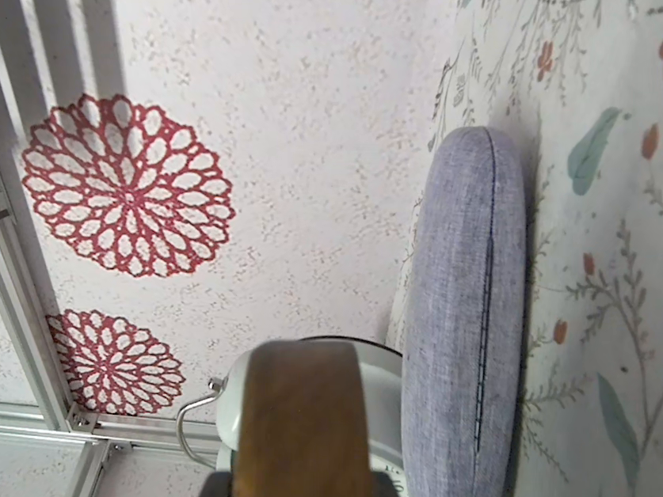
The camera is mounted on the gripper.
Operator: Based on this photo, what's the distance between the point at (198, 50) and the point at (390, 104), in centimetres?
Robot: around 16.4 centimetres
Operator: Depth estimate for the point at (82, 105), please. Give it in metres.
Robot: around 0.448 metres
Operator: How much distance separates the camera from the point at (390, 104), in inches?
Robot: around 17.4 inches
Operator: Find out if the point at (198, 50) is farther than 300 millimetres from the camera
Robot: yes
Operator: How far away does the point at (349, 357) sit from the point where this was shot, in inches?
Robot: around 3.7 inches
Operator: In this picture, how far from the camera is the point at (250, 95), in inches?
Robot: around 17.3 inches
